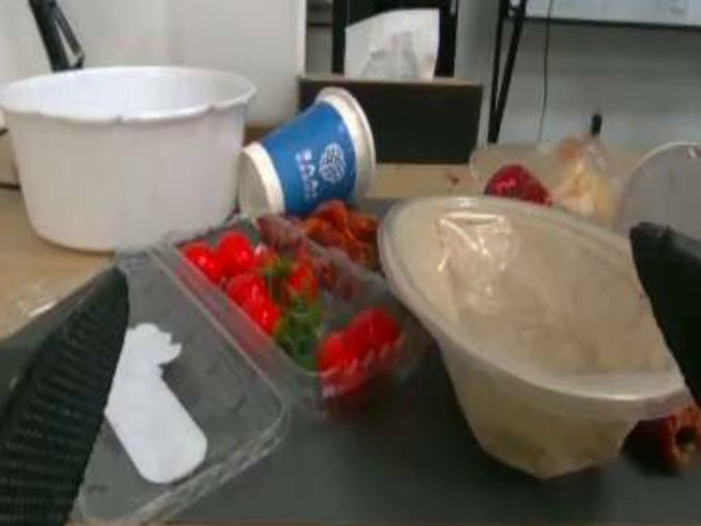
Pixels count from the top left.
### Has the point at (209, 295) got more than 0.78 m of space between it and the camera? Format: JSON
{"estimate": false}

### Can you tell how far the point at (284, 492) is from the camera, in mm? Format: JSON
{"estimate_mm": 278}

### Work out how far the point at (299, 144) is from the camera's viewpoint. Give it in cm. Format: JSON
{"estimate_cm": 53.3}

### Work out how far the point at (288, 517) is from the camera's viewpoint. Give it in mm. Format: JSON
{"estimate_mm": 265}

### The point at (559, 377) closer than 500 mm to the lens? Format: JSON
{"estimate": true}

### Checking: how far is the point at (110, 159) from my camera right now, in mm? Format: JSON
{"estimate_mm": 445}

